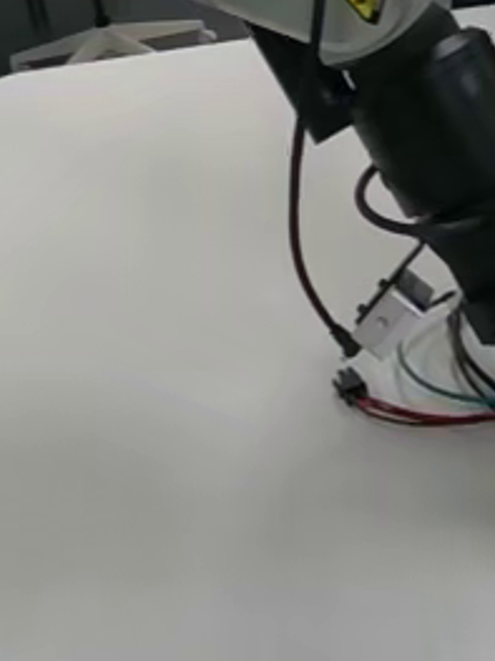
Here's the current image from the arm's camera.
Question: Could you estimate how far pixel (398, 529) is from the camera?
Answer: Close to 20.1 in.

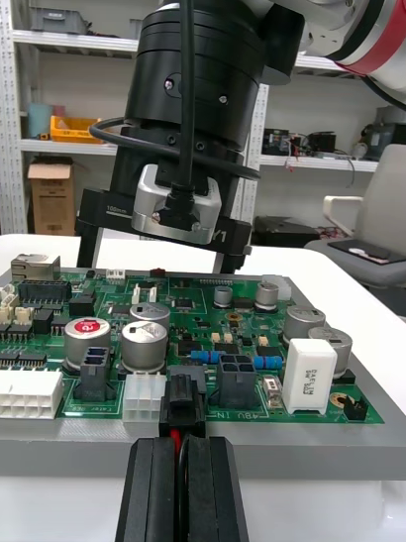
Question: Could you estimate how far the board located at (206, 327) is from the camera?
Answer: Close to 8.1 in.

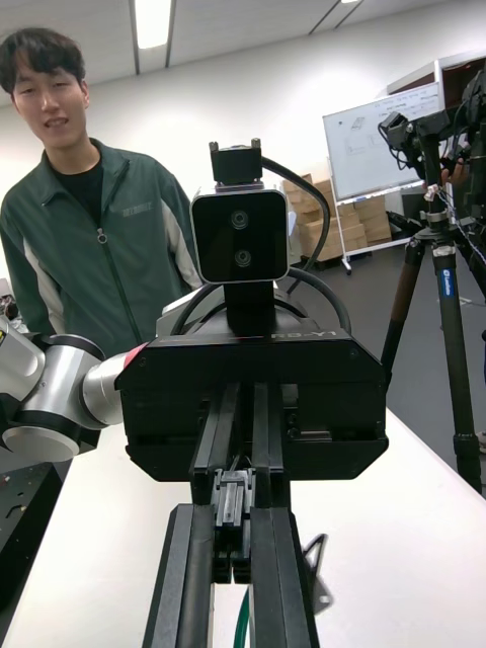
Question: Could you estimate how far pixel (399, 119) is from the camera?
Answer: Close to 36.5 in.

